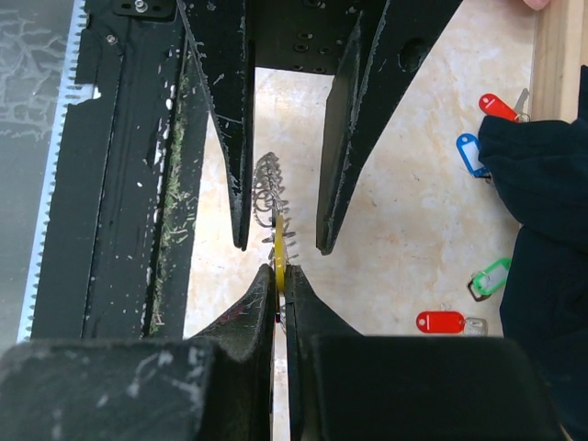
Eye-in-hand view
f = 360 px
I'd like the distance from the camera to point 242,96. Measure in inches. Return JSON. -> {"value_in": 4.2}
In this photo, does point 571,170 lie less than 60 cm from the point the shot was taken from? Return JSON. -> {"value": true}
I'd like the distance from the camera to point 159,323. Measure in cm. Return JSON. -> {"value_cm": 38.5}
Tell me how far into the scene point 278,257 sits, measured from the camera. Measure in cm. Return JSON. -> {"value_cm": 13.5}
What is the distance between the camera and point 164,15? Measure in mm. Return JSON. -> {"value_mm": 403}
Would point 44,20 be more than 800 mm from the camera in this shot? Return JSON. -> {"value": false}
